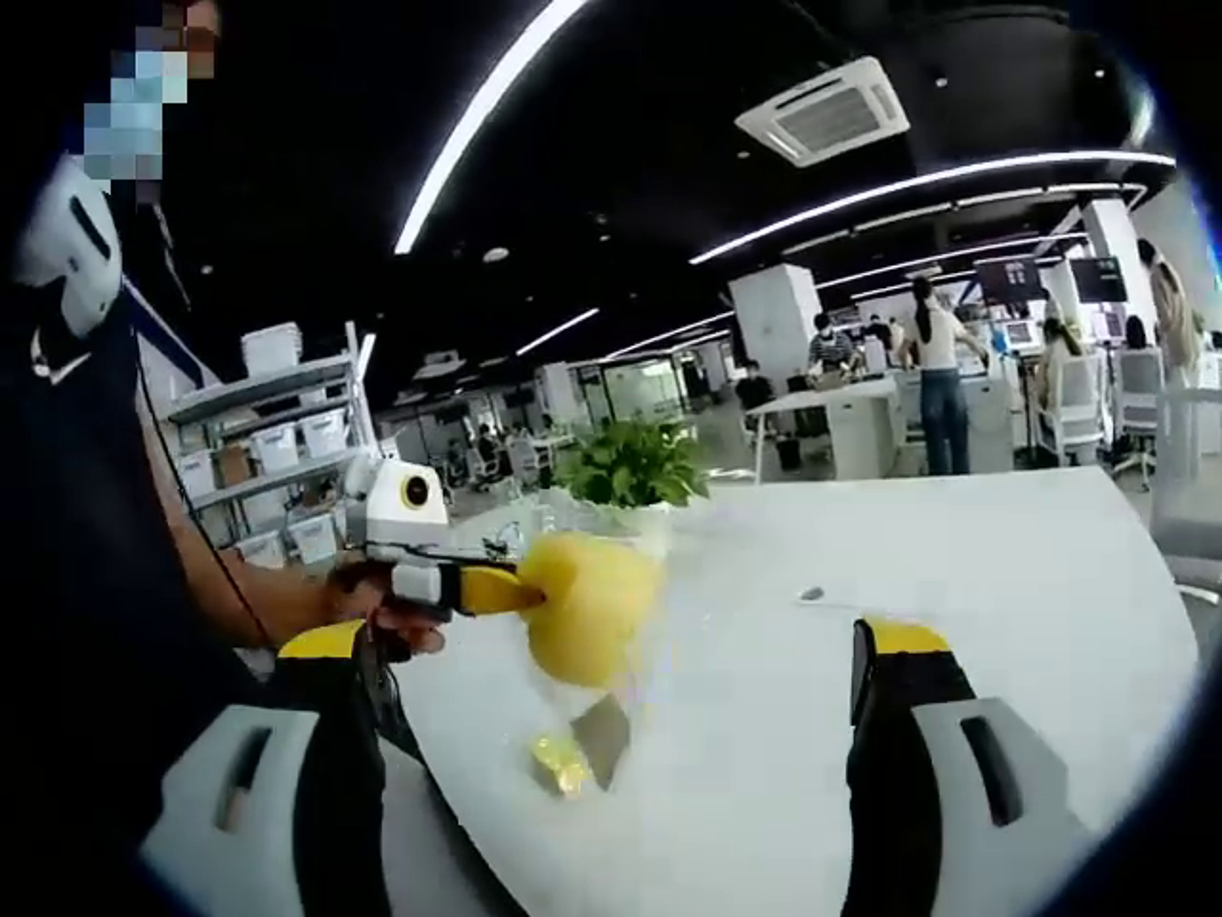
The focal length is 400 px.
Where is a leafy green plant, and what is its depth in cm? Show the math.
Location: (638, 463)
Edge pixels: (563, 467), (693, 461)
Apparent size = √((693 - 563)² + (467 - 461)²) = 130 px
Physical size ≈ 30.4 cm
Depth = focal length × physical size / apparent size = 400 × 30.4 / 130 = 93.5 cm
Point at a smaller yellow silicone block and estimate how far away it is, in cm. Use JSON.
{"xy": [558, 755], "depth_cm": 34.0}
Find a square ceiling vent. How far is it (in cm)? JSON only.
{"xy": [812, 134], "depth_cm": 157.6}
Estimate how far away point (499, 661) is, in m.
0.617
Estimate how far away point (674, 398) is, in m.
5.520
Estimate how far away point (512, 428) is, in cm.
565.7
